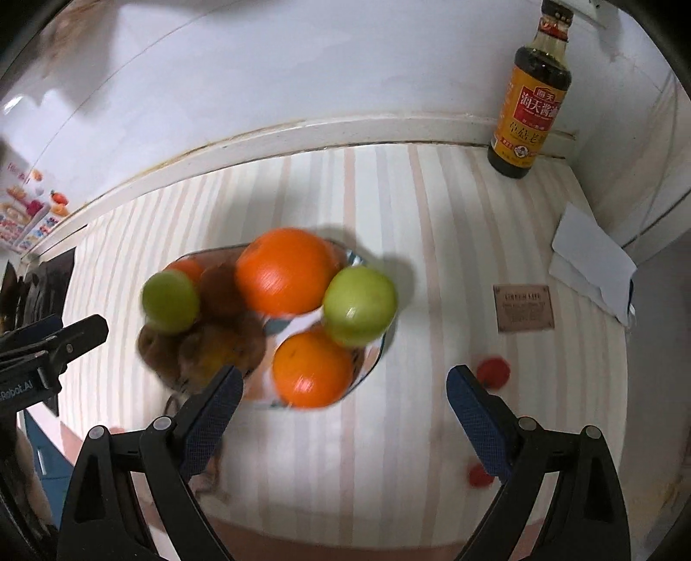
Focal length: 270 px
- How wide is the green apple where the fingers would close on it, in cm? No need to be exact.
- 5 centimetres
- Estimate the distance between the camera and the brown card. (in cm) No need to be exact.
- 23 centimetres
